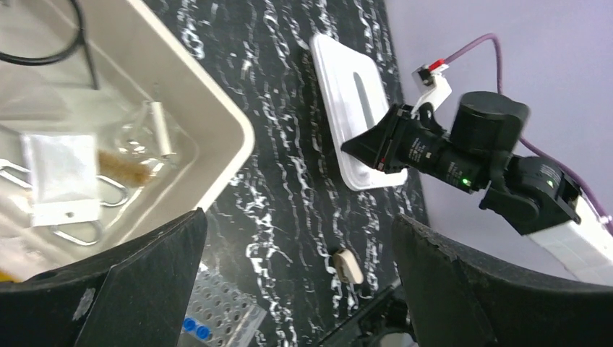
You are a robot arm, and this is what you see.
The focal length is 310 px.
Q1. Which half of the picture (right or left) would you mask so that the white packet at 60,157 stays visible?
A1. right

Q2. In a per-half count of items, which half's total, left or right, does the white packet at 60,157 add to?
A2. left

